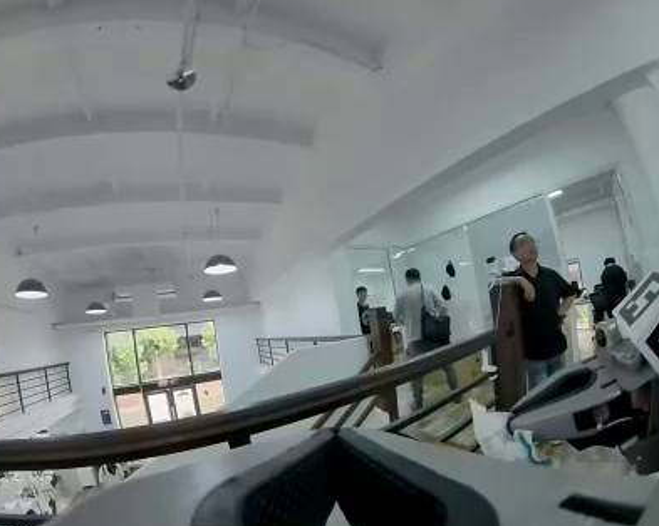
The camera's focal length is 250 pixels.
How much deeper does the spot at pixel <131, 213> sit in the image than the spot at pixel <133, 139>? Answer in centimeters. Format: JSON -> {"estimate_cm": 135}
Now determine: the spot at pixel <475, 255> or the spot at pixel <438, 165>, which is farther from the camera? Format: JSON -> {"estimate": "spot at pixel <475, 255>"}
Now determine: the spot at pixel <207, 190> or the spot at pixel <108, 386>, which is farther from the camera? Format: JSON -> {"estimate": "spot at pixel <108, 386>"}
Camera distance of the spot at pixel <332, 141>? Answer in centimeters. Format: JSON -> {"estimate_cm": 324}
